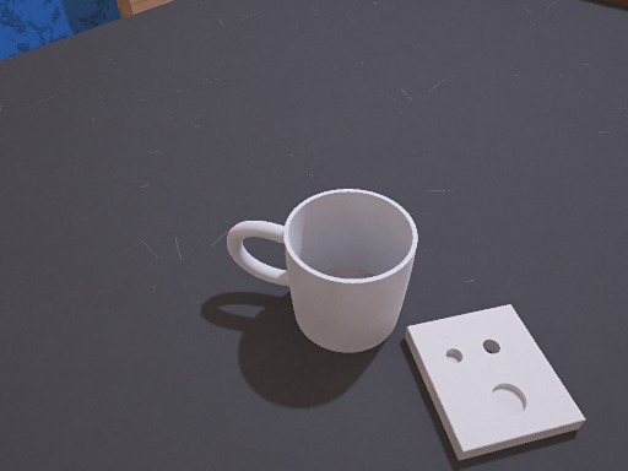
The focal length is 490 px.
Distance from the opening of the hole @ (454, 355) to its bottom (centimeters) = 0.5
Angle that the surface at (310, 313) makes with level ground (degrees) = 87
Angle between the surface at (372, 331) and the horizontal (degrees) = 86
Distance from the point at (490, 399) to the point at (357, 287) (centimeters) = 9.6
